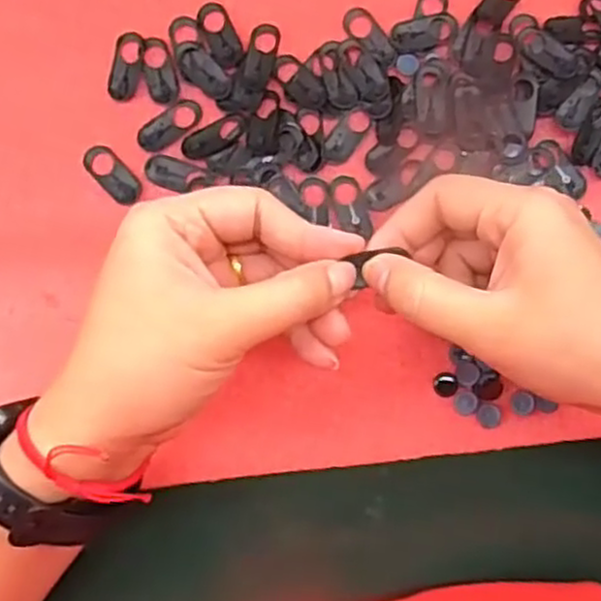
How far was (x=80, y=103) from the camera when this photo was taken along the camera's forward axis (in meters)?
0.353

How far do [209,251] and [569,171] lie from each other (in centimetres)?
16.6

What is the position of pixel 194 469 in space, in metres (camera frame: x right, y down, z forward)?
(-0.045, 0.074, 0.341)

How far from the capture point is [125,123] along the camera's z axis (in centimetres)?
35.0

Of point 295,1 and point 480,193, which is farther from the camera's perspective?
point 295,1

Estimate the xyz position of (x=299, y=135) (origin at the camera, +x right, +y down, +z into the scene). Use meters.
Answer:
(0.000, -0.076, 0.336)

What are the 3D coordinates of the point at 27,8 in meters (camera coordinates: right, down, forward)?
(-0.125, -0.137, 0.359)

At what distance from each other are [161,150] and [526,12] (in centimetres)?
18.1

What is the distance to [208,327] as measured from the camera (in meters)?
0.251

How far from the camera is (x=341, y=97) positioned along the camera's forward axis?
0.335 metres

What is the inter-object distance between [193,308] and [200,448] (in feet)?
0.353

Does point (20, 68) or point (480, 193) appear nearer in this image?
point (480, 193)

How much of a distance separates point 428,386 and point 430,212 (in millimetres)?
90

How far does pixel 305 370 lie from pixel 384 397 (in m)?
0.038

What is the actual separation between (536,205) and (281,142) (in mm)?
134

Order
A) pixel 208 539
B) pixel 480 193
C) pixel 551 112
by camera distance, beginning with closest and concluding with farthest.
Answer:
pixel 480 193, pixel 551 112, pixel 208 539

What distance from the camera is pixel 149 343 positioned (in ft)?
0.830

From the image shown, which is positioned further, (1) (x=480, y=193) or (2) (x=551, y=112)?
(2) (x=551, y=112)

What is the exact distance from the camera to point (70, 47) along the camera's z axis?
0.354m

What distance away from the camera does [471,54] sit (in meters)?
0.328

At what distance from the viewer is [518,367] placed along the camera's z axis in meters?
0.243

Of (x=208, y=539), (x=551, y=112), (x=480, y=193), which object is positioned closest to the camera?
(x=480, y=193)

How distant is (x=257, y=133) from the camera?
1.111 ft
